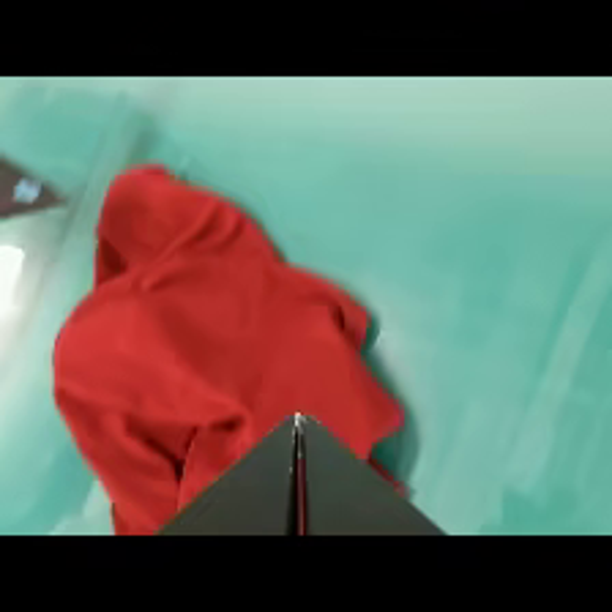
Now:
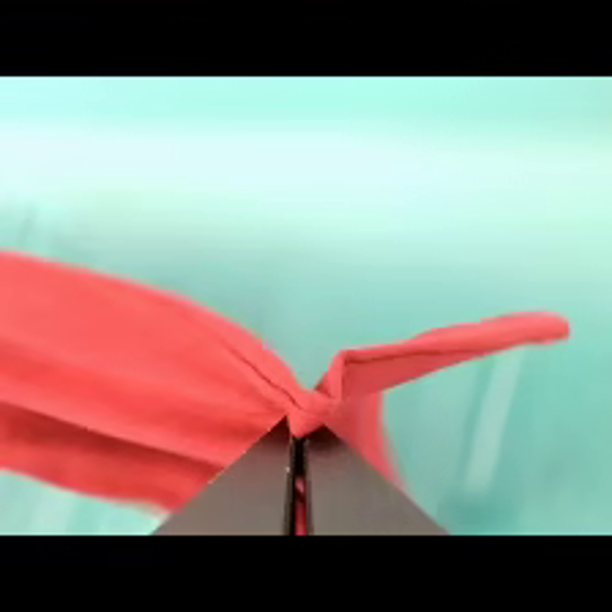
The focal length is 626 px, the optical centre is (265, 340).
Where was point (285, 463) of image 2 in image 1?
on the gripper
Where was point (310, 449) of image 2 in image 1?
on the gripper
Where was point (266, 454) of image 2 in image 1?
on the gripper
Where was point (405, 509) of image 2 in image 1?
on the gripper
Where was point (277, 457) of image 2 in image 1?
on the gripper
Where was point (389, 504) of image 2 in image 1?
on the gripper
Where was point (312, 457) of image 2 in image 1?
on the gripper
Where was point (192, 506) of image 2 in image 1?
on the gripper
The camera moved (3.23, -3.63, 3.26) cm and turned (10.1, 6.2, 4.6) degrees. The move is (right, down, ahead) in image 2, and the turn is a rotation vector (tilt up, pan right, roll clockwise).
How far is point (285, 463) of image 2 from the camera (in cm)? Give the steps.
Match in image 1: it moves with the camera, so can't triangulate
Estimated depth ~ 13.5 cm
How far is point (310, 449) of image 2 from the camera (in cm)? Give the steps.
Match in image 1: it moves with the camera, so can't triangulate
Estimated depth ~ 14.2 cm
